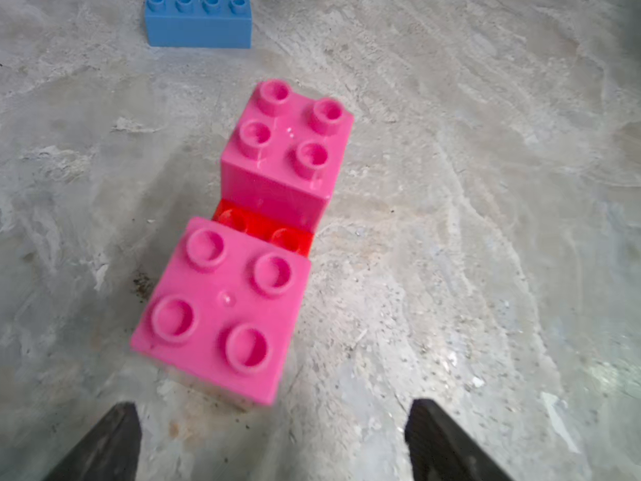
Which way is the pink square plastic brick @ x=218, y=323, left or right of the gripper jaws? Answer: That's left.
